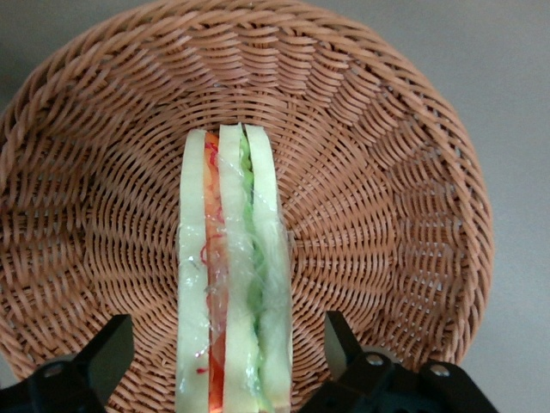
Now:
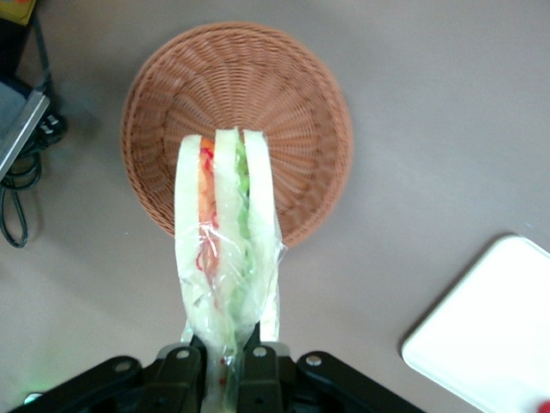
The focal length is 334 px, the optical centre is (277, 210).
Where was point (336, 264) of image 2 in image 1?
out of view
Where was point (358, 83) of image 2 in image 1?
[476, 143]
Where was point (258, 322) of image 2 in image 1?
moved
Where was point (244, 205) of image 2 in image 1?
moved
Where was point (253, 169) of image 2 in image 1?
moved
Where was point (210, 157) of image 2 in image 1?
moved
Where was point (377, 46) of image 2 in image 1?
[517, 78]
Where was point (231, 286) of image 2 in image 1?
moved
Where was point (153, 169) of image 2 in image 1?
[53, 298]
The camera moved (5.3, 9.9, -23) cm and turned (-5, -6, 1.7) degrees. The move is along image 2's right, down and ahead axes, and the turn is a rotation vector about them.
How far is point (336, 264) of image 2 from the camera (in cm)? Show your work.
In image 1: out of view, so can't triangulate
Estimated depth: about 51.1 cm
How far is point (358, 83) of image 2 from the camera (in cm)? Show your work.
In image 1: (476, 143)
Lens distortion: small
With the camera's turn undone = (476, 143) rotated by (5, 6, -1.7) degrees = (530, 99)
Disparity in x = 530 - 358 = 172 px
Pixels from centre = 530 - 277 = 253 px
Depth = (focal length * move right - pixels from centre * move ahead) / disparity = (334 * 5.3 - 253 * (-23)) / 172 = (1770.2 - (-5819)) / 172 = 7589.2 / 172 = 44.1 cm
